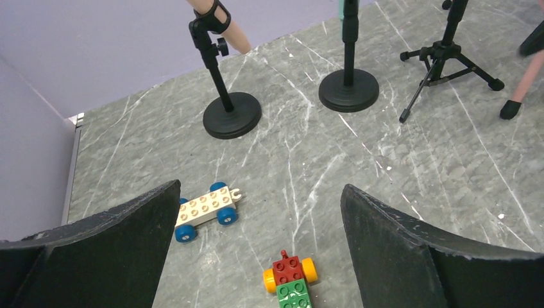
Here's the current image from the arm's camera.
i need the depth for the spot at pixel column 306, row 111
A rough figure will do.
52 cm.
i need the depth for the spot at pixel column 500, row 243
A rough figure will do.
32 cm.
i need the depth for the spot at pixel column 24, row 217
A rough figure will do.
44 cm.
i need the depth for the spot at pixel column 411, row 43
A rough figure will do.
58 cm.
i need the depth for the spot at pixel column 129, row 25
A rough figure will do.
57 cm.
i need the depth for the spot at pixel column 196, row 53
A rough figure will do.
65 cm.
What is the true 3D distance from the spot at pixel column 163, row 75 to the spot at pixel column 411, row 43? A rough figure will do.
57 cm.
